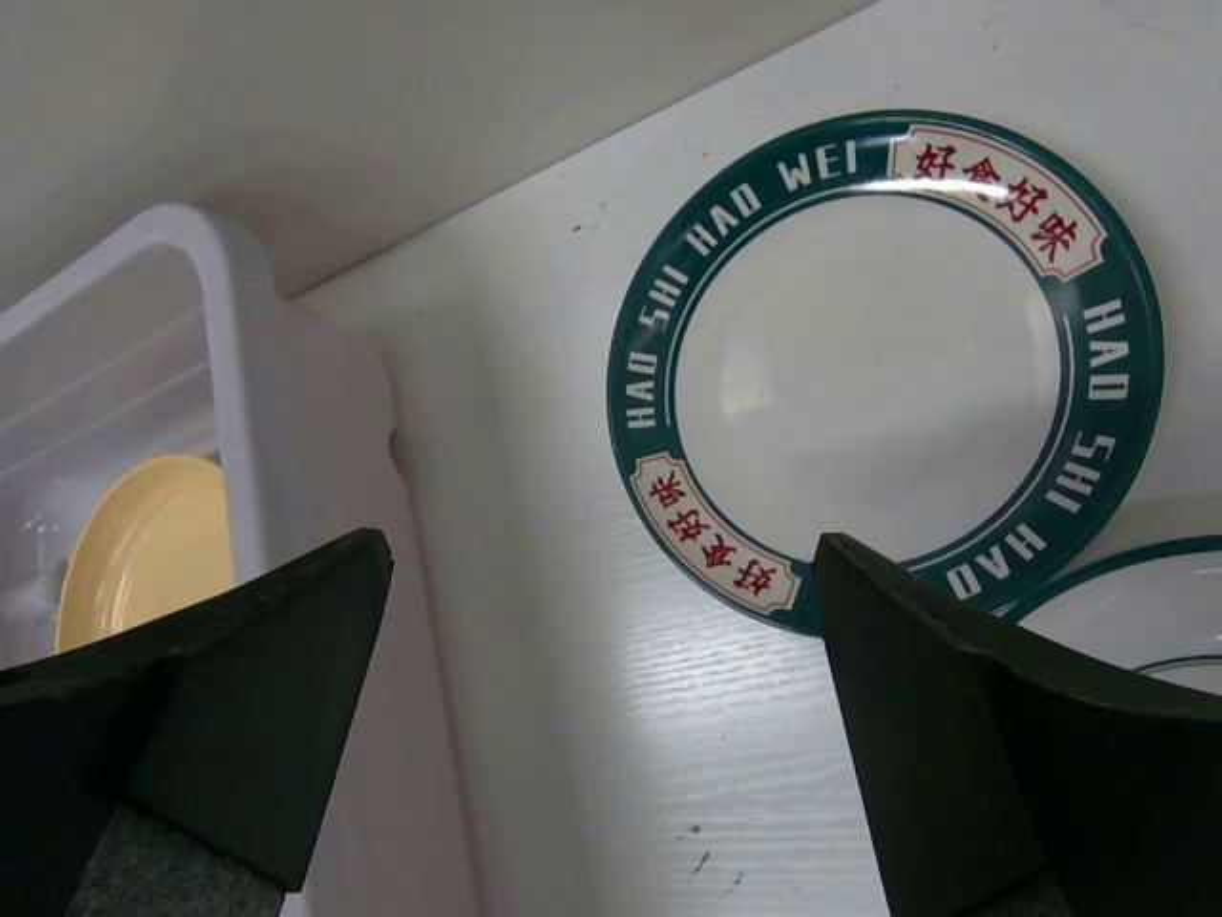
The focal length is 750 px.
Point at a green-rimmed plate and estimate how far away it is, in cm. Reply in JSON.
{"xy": [888, 335], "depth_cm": 25.8}
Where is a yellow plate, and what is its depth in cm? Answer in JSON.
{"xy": [149, 558], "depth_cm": 42.2}
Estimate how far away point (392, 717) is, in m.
0.28
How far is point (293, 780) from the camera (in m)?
0.11
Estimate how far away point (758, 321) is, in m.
0.28
